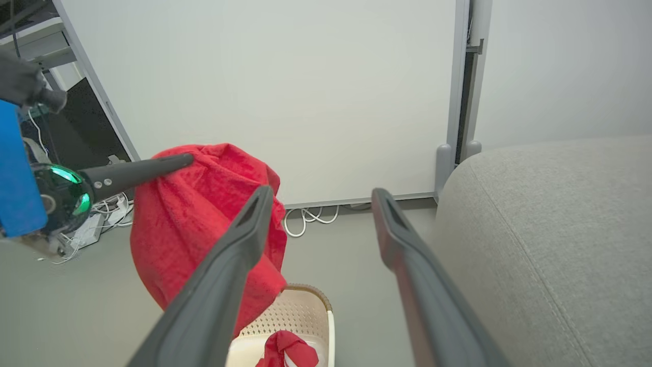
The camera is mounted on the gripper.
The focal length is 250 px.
foreground pick, the spot at (292, 160) vs the spot at (290, 299) ... the spot at (290, 299)
the spot at (162, 183) observed depth ... 21.5 centimetres
deeper object, the spot at (435, 114) vs the spot at (357, 229) ... the spot at (357, 229)
measured depth of the spot at (515, 215) ... 29.5 centimetres
